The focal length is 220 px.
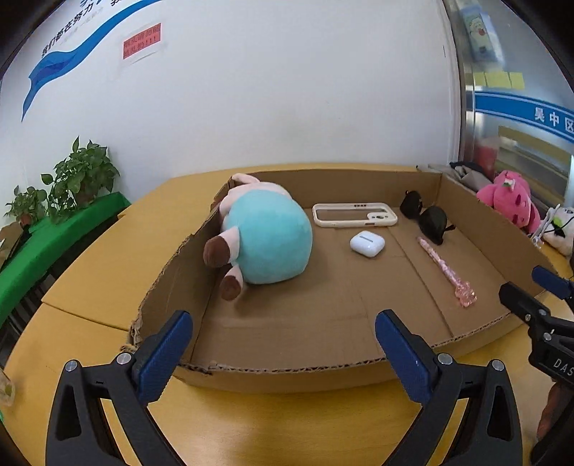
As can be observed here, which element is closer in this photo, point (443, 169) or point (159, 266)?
point (159, 266)

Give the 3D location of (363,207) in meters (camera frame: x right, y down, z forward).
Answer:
(0.149, -0.074, 0.390)

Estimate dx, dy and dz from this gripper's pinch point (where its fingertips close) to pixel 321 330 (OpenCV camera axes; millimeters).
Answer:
(35, 44, 64)

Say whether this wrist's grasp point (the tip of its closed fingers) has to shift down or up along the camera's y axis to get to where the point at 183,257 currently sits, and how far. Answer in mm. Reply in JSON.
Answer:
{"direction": "up", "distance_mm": 25}

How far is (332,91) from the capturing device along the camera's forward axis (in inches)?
26.66

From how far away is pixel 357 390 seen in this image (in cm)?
14.4

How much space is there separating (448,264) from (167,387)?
37.2 cm

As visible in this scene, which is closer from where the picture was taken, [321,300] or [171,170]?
[321,300]

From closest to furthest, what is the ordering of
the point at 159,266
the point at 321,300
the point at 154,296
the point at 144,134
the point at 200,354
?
1. the point at 154,296
2. the point at 200,354
3. the point at 321,300
4. the point at 159,266
5. the point at 144,134

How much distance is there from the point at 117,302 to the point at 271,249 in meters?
0.24

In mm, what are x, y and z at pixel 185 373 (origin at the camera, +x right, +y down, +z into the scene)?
(-67, 86, 121)

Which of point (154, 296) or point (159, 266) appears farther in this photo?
point (159, 266)

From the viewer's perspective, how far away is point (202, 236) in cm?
22.6

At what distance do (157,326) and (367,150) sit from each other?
917mm

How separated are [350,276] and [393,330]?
170 mm

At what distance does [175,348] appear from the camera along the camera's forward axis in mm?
83

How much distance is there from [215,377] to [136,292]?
217mm

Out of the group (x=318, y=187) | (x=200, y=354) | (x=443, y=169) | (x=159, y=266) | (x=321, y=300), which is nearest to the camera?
(x=200, y=354)

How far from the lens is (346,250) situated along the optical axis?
30.0cm

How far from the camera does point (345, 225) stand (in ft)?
1.14

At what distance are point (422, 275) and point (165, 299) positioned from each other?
0.29 metres

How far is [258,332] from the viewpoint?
0.644ft

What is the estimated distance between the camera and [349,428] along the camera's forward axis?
118 mm

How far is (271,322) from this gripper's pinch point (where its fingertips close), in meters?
0.09

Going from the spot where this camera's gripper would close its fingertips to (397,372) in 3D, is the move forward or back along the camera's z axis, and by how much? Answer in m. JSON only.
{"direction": "back", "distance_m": 0.056}

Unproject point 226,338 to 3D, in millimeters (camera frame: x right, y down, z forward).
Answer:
(-54, 87, 191)

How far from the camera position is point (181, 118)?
2.416 feet
